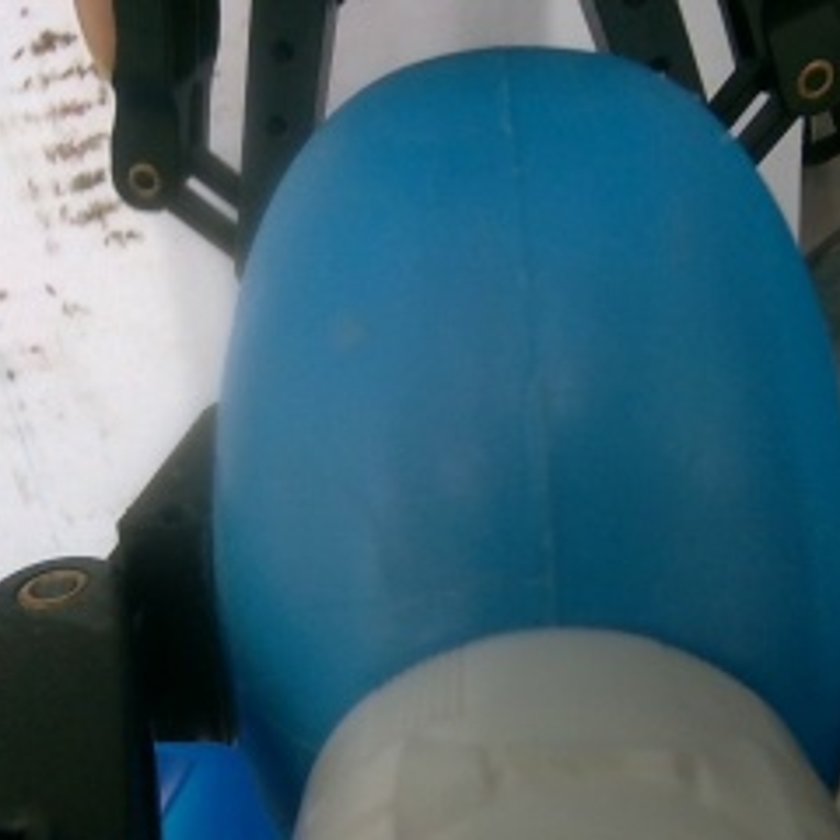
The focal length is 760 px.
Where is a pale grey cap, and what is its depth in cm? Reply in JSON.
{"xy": [565, 750], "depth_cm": 5.1}
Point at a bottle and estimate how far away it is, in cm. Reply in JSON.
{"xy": [530, 351], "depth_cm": 6.7}
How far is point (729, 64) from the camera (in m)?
0.23
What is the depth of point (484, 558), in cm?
6.5
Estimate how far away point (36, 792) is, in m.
0.05
